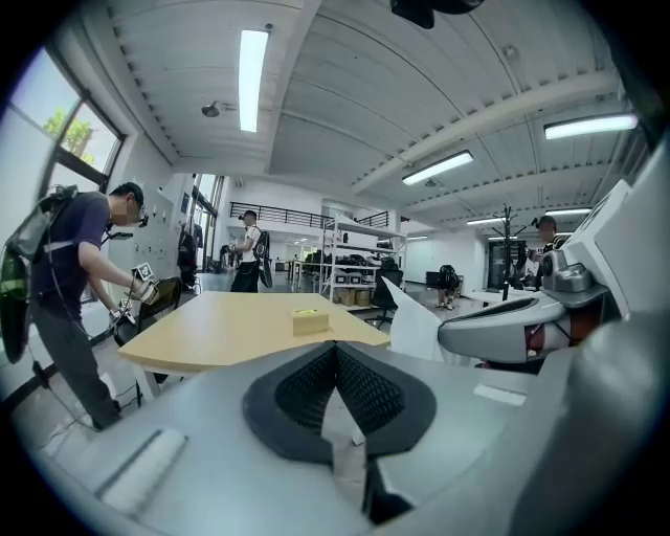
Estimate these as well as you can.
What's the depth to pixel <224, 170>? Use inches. Approximately 87.3 in
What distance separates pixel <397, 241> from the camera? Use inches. Approximately 150.1 in
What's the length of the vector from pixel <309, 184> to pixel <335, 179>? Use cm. Approximately 57.1 cm
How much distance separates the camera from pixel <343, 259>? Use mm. Approximately 3006 mm
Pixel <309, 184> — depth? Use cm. Approximately 298.0 cm
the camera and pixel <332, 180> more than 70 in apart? Yes
